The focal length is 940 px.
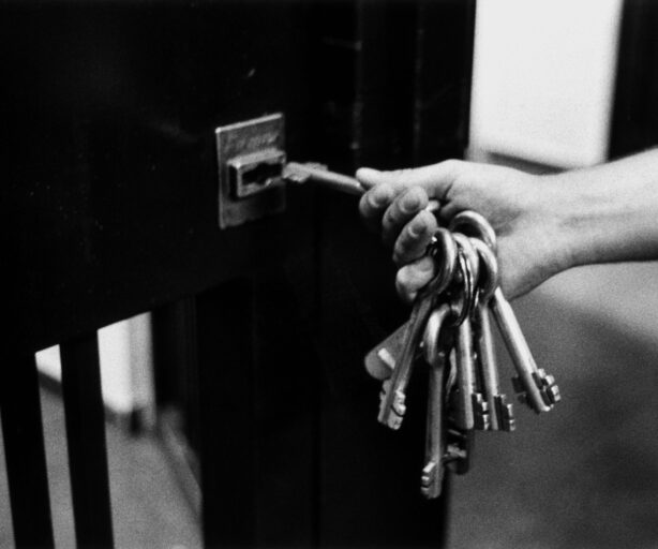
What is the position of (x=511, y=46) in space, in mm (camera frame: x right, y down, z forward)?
(568, -708, 2908)

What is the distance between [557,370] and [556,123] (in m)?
0.86

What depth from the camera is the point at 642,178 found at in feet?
2.21

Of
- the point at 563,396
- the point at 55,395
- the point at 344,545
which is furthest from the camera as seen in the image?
the point at 563,396

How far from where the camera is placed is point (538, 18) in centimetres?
278

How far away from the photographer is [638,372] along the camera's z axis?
7.74 ft

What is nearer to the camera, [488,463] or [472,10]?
[472,10]

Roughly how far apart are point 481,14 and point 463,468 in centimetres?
251

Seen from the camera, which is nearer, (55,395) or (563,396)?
(55,395)

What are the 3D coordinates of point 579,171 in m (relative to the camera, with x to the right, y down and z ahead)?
(0.18, -0.07, 0.67)

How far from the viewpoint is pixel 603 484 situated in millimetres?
1915

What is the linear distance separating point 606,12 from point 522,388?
7.58ft

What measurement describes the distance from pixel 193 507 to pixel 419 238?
1.34 metres

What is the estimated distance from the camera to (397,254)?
1.77 feet

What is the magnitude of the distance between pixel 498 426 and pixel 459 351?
1.9 inches

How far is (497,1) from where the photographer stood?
2834 millimetres

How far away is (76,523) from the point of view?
0.65 m

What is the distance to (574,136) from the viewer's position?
2.79 meters

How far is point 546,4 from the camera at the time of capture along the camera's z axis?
277cm

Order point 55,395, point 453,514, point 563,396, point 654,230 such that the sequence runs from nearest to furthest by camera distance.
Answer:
point 654,230 → point 55,395 → point 453,514 → point 563,396

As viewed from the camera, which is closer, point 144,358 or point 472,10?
point 472,10

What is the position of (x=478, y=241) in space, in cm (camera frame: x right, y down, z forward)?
(9, -2, 53)

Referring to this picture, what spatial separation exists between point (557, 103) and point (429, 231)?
2.46m
